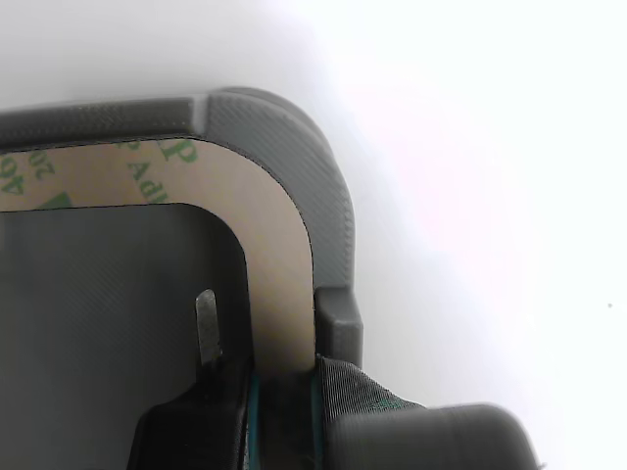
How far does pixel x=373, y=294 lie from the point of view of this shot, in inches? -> 8.2 inches.
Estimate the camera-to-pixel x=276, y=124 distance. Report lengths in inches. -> 5.6 inches.
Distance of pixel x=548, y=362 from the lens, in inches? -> 8.6 inches.
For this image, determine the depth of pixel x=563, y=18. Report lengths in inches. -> 7.5 inches.
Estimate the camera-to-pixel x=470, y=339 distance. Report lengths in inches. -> 8.5 inches.
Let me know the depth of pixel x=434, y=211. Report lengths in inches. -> 8.0 inches.
